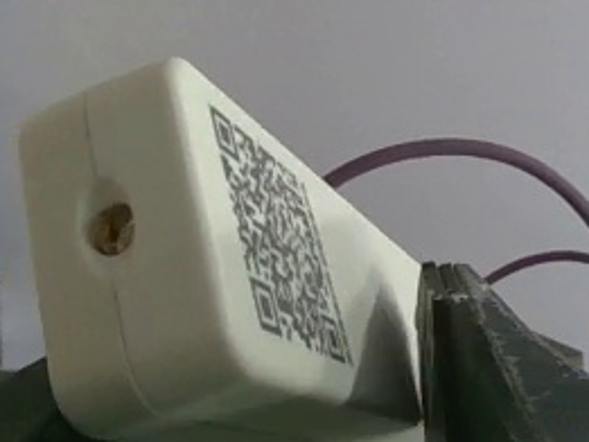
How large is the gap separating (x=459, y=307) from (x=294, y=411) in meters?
0.03

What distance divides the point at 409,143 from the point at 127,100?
75.3 centimetres

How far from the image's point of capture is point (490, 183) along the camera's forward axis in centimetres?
83.7

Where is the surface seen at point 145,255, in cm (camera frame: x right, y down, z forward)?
(-1.3, 0.3, 8.8)

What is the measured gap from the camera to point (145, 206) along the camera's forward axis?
8.9 centimetres

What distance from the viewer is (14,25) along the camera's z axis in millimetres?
827

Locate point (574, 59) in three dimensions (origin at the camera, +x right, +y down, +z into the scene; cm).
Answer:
(24.5, -14.1, 82.4)

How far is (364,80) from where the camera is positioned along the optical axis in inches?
32.62

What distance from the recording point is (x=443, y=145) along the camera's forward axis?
2.724 ft

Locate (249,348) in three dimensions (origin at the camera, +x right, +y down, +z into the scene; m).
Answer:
(-0.004, 0.011, 0.087)

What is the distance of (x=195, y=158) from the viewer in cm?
8.9

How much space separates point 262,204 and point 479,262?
761mm

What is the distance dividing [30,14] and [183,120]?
2.573 ft

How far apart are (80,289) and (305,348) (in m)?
0.02

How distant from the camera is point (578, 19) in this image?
2.689 feet

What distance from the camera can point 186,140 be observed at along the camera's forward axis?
0.292ft

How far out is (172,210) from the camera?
0.09m

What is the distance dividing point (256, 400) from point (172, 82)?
3.1 centimetres
